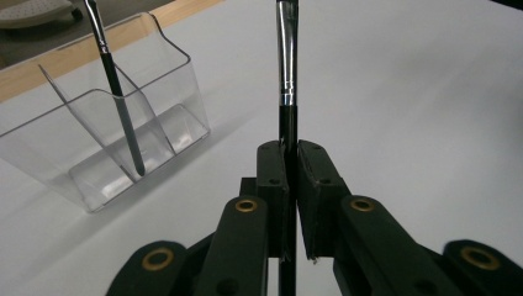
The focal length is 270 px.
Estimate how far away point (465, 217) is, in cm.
20.8
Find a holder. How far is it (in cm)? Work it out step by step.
Position in the image: (65, 147)
Endpoints: (22, 170), (188, 56)
Apparent size = √((188 - 22)² + (170 - 56)²) = 201 px
Physical size ≈ 12.7 cm
Distance = focal length · physical size / apparent size = 270 · 12.7 / 201 = 17.1 cm
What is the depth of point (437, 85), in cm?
29.4
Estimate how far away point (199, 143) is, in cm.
25.8
